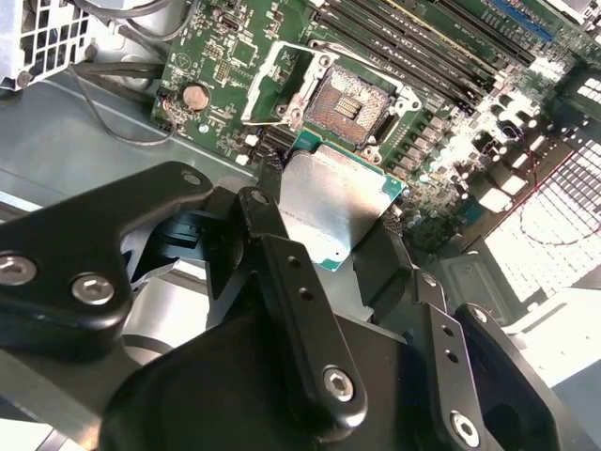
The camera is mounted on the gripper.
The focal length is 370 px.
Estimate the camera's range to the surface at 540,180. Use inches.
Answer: I'd estimate 11.9 inches.
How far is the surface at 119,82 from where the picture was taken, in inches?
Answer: 12.4 inches or so.
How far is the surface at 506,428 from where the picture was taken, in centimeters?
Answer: Estimated at 9.0 centimeters.
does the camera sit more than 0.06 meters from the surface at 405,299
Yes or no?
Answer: Yes.
